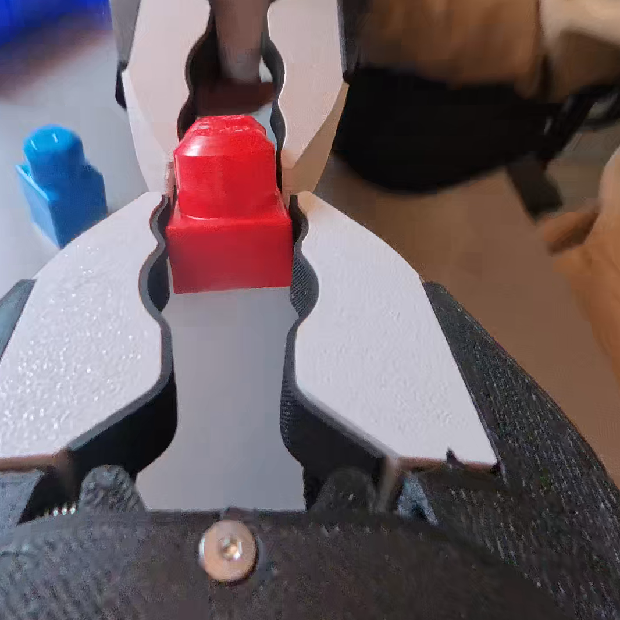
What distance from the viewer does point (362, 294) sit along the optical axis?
0.094 m

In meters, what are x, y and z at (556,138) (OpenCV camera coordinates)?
(0.363, -0.267, 0.745)

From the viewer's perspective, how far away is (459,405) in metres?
0.078

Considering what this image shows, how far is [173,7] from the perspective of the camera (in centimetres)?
15.1

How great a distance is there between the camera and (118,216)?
0.105 meters

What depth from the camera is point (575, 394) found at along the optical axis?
26.6 centimetres

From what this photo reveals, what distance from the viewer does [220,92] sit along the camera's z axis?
0.207 m

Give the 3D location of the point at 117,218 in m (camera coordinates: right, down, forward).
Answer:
(-0.046, -0.022, 0.104)

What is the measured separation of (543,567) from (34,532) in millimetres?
56

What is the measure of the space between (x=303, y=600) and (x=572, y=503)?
0.037 metres

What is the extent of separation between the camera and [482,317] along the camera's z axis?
0.911ft

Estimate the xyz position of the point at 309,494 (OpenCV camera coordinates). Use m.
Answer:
(-0.003, 0.071, 0.206)

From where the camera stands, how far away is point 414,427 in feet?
0.244

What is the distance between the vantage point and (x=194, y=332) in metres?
0.228
